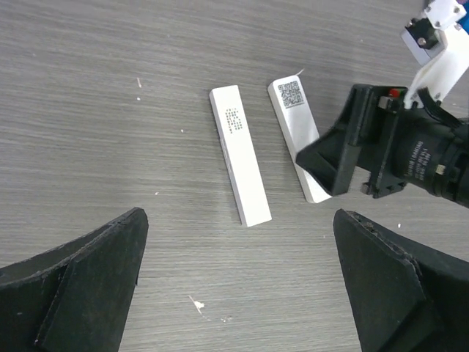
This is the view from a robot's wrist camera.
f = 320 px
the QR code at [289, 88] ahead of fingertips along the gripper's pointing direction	23.0 cm.
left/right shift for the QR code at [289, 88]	Right by 4.7 cm.
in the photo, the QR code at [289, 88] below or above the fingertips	Above.
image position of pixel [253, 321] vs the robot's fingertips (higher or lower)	Lower.
